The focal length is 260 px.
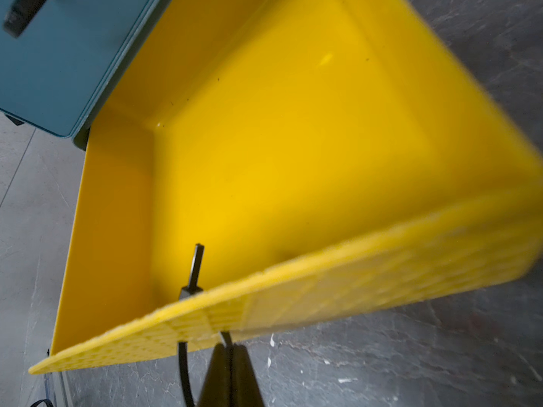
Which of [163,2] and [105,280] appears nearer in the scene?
[163,2]

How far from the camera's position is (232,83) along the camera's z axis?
19.0 cm

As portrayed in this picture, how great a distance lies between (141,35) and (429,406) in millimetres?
228

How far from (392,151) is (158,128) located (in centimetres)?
19.2

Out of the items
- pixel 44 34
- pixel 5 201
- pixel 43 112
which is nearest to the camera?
pixel 44 34

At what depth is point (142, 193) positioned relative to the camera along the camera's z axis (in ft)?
0.645

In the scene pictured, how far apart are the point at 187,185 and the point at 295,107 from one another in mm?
93

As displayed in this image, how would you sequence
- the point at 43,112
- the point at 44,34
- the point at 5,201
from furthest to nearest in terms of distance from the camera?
the point at 5,201 > the point at 43,112 > the point at 44,34

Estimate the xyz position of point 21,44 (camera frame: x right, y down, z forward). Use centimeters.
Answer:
(-13.2, -7.9, 11.9)

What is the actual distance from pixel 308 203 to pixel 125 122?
0.170 metres

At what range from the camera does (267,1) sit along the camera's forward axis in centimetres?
17.9

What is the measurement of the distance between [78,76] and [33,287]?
1.754ft

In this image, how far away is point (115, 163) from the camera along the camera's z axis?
0.186 metres

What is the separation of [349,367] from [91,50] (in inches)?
8.81

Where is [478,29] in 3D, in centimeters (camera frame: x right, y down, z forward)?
(12.5, -9.9, 18.1)

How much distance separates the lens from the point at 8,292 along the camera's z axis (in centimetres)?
42.4

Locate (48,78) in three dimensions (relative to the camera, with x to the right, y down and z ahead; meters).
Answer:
(-0.131, -0.069, 0.134)

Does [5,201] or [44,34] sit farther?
[5,201]

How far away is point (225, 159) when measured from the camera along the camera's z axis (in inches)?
6.96

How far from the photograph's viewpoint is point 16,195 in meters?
0.423

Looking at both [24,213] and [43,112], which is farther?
[24,213]

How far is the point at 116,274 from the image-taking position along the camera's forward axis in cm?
15.9

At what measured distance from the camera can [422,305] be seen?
14.7 cm
